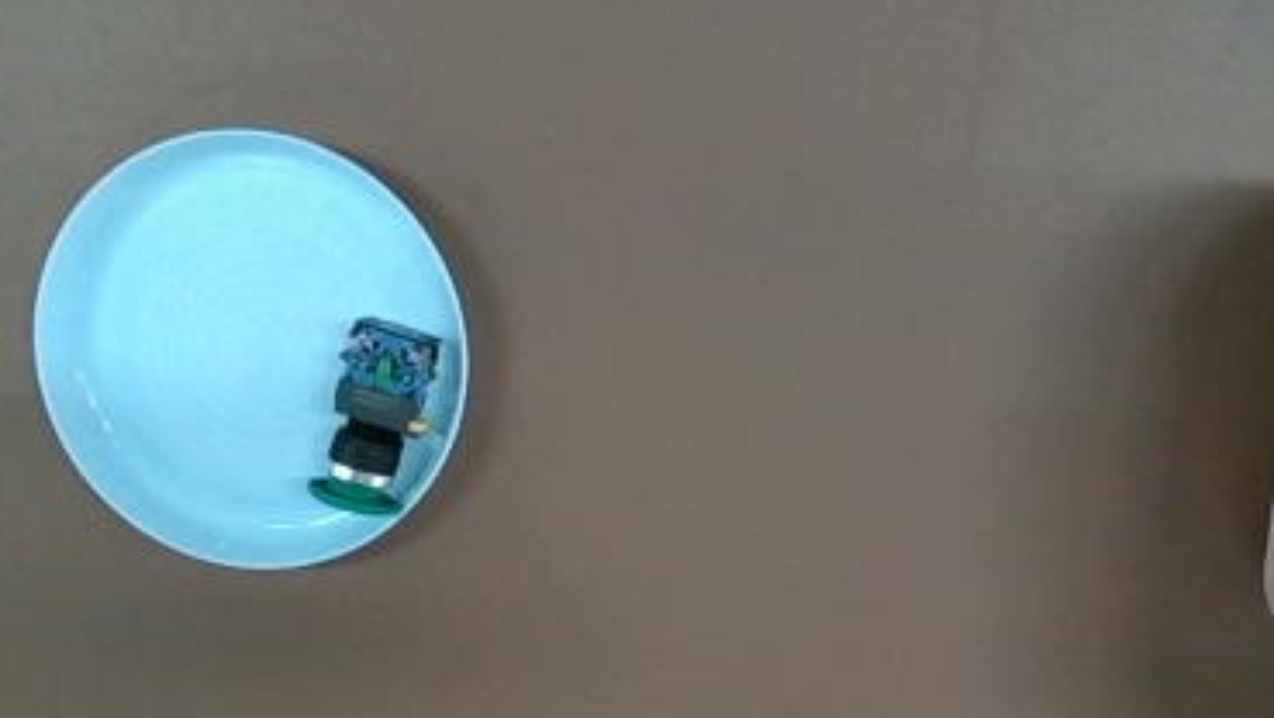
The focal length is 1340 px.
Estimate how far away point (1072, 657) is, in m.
0.59
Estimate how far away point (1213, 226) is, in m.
0.54
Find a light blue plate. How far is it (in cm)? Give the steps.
Pixel: (205, 284)
Endpoints: (92, 190), (407, 505)
Size in pixels = √((407 − 92)² + (505 − 190)²) = 445 px
Physical size ≈ 18.4 cm
Distance from the camera = focal length × physical size / size in pixels = 1340 × 18.4 / 445 = 55.4 cm
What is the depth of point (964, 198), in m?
0.55
